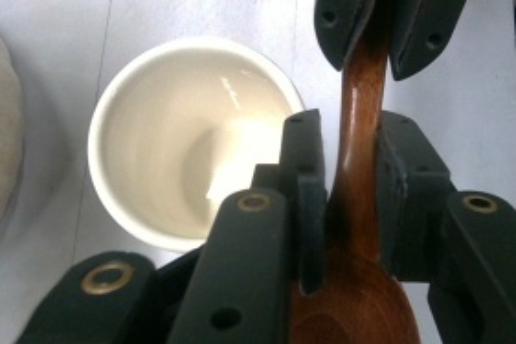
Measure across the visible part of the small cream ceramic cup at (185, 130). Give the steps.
Physical size ≈ 6.1 cm
Endpoints: (111, 212), (257, 51)
Size in the image = √((257 - 111)² + (212 - 51)²) = 217 px
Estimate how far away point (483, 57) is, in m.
0.192
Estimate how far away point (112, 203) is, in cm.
10.9
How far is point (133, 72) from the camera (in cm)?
11.7
